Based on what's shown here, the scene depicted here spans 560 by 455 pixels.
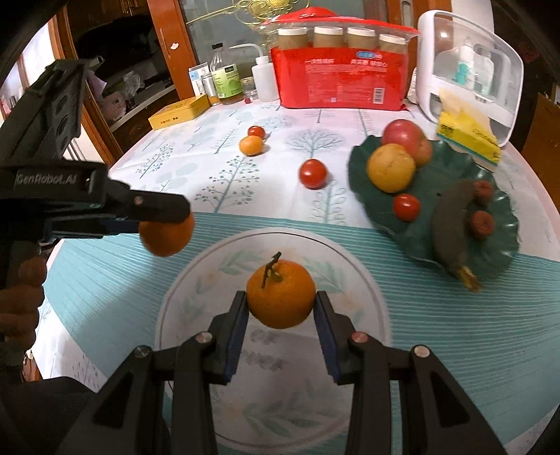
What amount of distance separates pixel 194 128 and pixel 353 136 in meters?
0.371

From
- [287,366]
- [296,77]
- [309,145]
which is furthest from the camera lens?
[296,77]

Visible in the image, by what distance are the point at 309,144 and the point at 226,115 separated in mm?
283

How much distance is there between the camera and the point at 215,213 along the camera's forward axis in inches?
9.61

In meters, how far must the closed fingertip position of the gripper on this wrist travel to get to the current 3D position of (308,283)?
0.026

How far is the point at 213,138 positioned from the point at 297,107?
195mm

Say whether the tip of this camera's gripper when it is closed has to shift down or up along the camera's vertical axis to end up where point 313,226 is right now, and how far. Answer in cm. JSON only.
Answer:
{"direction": "up", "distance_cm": 5.1}

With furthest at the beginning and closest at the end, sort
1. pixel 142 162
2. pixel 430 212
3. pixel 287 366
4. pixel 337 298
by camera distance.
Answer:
pixel 142 162, pixel 430 212, pixel 337 298, pixel 287 366

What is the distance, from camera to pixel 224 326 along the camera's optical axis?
0.281 feet

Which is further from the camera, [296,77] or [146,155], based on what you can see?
[146,155]

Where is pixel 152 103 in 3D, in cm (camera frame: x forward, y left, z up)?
(112.8, 95.1, 101.6)

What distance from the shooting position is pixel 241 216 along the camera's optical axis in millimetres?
234

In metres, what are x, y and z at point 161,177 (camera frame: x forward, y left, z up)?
(0.325, 0.210, 0.113)

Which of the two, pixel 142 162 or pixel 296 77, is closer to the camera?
pixel 296 77

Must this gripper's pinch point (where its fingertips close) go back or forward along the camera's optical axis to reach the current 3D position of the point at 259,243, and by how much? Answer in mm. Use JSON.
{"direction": "forward", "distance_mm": 79}

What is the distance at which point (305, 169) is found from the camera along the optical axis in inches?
9.02

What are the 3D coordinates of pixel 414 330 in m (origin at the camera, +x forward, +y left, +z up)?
(0.137, -0.107, -0.072)

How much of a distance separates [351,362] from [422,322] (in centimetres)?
11.8

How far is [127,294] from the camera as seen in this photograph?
0.194 m

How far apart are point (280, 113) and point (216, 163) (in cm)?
20.6

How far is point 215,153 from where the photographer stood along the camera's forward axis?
0.334 metres

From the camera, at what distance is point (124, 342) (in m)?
0.160

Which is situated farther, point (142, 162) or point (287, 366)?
point (142, 162)

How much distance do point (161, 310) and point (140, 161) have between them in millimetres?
399

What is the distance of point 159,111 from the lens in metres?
0.519

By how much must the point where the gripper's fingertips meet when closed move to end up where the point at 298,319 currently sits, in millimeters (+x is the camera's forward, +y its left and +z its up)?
(-21, -8, -5)

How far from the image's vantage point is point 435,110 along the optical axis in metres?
0.305
